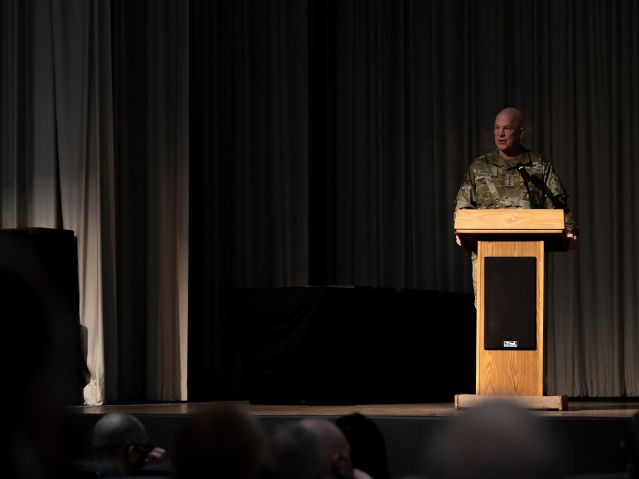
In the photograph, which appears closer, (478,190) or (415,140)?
(478,190)

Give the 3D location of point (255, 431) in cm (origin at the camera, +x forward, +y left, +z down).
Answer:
(232, 8, 25)

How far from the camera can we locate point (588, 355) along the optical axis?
46.7 feet

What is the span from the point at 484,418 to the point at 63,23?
36.1ft

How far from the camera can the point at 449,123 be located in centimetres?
1532

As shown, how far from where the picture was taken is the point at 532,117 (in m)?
14.8

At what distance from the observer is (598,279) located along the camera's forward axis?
1437cm

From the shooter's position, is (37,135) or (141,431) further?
(37,135)

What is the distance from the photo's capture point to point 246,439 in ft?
7.42

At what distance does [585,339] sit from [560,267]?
0.62 m

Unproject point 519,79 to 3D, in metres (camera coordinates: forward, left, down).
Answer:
(14.96, -1.66, -1.33)

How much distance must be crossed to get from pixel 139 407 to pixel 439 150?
5.13 metres

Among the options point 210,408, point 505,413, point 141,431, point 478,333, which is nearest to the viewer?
point 505,413

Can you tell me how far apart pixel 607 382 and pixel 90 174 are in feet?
14.7

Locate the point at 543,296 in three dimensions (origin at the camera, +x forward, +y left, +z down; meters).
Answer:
(8.97, -1.12, 0.28)

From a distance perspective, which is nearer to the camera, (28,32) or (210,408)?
(210,408)

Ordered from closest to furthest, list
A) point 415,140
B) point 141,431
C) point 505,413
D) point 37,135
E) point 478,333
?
point 505,413
point 141,431
point 478,333
point 37,135
point 415,140

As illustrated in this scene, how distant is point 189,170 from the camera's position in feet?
46.6

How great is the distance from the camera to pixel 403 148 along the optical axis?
1553cm

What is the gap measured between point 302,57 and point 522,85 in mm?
1843

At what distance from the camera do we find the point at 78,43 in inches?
490

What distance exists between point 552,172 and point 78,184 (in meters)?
3.82

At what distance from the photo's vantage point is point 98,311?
12084 millimetres
